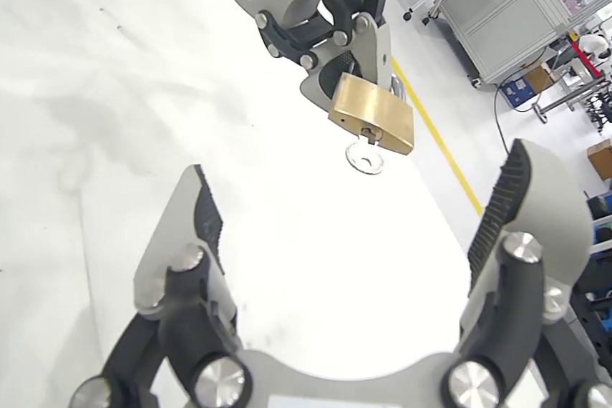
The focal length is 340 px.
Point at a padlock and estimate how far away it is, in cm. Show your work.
Pixel: (374, 120)
Edges: (333, 95), (414, 132)
Apparent size = sqrt((414 - 333)**2 + (132 - 95)**2) = 89 px
Physical size ~ 4.6 cm
Distance from the camera = focal length * physical size / apparent size = 340 * 4.6 / 89 = 17.6 cm
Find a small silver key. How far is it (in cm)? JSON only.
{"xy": [367, 157], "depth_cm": 47.8}
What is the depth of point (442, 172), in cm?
209.0
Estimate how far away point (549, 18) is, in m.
2.735
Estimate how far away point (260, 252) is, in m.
0.319
